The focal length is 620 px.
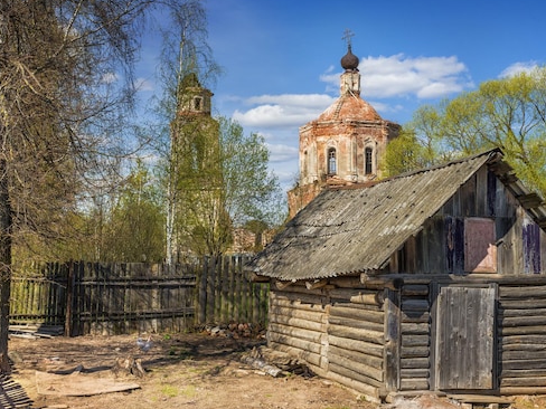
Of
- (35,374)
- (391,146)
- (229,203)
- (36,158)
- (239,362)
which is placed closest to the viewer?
(36,158)

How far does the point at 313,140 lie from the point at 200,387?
118 ft

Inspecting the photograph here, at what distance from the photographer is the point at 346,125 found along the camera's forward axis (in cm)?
4515

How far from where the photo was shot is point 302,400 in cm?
1125

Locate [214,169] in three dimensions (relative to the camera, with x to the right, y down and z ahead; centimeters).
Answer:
(-237, -142, 2512)

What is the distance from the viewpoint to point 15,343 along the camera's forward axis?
16.1 metres

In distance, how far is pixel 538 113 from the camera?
2997 cm

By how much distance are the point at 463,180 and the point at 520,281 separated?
240 cm

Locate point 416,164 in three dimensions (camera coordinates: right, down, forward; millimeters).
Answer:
(8319, -2296, 35872)

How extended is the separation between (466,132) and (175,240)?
1635cm

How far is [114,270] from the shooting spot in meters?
18.3

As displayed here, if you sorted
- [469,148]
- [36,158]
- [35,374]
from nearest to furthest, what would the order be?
[36,158] < [35,374] < [469,148]

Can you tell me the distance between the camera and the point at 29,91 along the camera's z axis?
10547 mm

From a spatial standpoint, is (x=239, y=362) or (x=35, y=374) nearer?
(x=35, y=374)

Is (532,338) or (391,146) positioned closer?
(532,338)

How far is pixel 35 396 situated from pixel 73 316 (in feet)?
23.3

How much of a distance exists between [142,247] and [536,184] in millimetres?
17750

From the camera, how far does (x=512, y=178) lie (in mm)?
11808

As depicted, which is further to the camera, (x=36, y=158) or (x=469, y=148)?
(x=469, y=148)

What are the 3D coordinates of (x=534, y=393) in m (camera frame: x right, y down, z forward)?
(5.02, 3.65, 11.86)

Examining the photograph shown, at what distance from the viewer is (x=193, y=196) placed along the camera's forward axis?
25009 mm

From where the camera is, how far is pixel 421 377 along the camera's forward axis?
36.5 feet

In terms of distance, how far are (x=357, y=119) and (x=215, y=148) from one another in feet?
71.5
